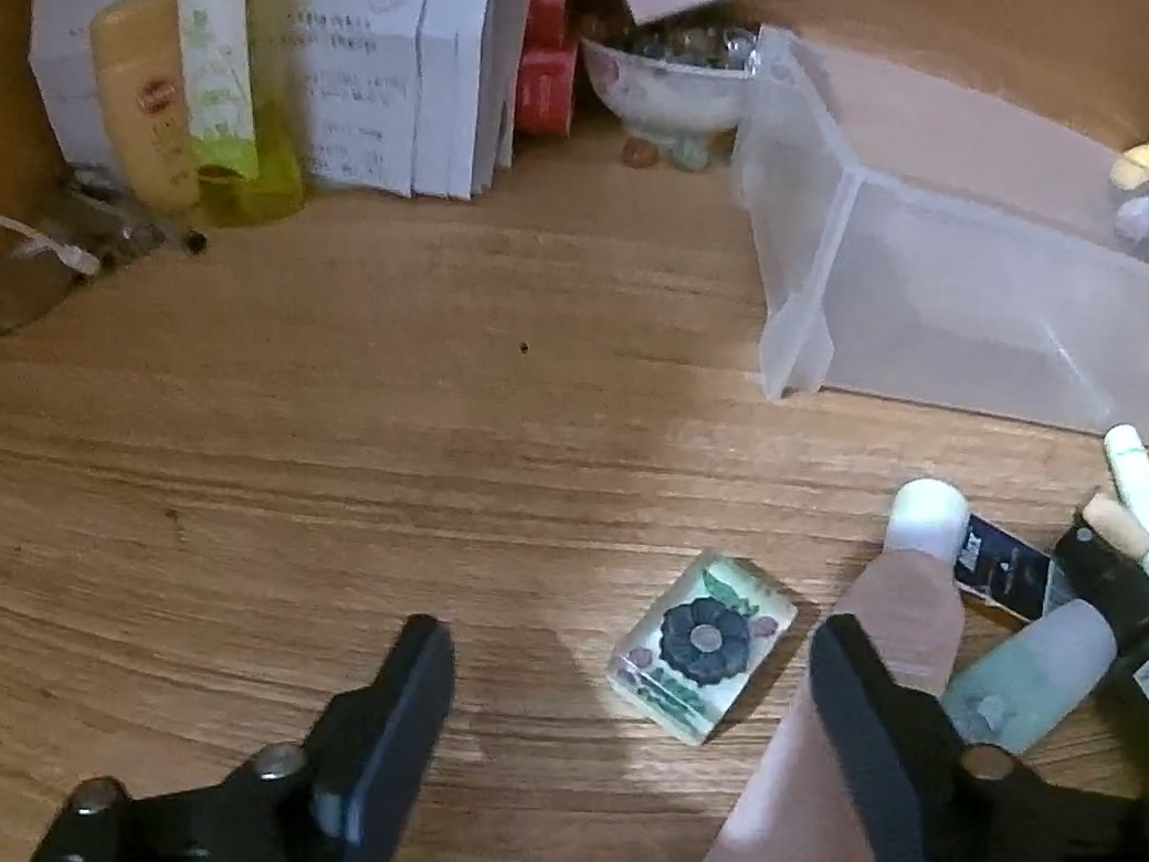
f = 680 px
> On screen, must the dark flower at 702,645 move down or up to reach the bowl at 665,102?
up
> From the camera's point of view, does the bowl at 665,102 need to move closer or farther to get to the dark flower?
closer
> Does the dark flower exceed the width that fits between gripper fingers opened to 7.9 mm?
Yep
